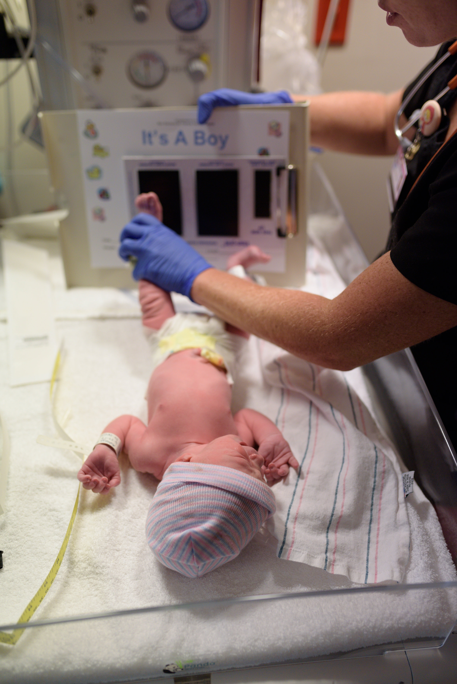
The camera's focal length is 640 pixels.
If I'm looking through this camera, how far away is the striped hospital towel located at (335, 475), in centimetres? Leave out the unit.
68.2
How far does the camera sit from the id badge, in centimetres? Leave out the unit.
81.4
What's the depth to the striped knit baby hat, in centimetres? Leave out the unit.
59.4
